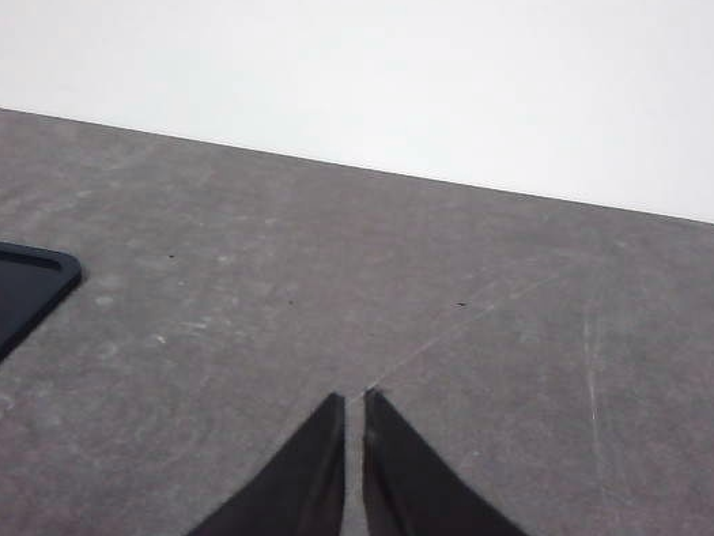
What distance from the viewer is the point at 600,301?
0.518 m

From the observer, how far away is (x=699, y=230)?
0.718 meters

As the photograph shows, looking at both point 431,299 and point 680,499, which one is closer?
point 680,499

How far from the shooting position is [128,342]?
373mm

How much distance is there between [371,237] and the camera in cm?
56.4

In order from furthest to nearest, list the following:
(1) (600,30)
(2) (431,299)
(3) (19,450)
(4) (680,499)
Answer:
(1) (600,30), (2) (431,299), (4) (680,499), (3) (19,450)

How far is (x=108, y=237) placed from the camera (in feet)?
1.604

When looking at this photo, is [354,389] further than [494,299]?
No

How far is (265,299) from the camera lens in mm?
439

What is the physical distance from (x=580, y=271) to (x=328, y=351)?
0.283 meters

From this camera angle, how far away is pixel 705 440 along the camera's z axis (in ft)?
1.224

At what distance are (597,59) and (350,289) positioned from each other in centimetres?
40.3

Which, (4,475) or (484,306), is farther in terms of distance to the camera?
(484,306)

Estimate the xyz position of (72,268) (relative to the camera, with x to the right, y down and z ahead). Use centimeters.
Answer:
(-19.5, 0.0, 42.3)

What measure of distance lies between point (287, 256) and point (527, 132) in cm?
35.1

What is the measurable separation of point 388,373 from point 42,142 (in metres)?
0.489

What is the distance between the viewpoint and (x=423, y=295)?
0.480 m

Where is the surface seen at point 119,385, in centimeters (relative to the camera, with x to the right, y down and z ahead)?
(-13.0, 6.4, 33.7)

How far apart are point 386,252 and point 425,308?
9.2cm

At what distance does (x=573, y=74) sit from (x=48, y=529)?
25.06 inches

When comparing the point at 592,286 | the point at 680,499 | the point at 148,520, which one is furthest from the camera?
the point at 592,286

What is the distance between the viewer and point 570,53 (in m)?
0.661

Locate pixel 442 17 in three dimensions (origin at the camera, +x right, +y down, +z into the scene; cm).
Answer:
(9.1, -26.6, 65.4)
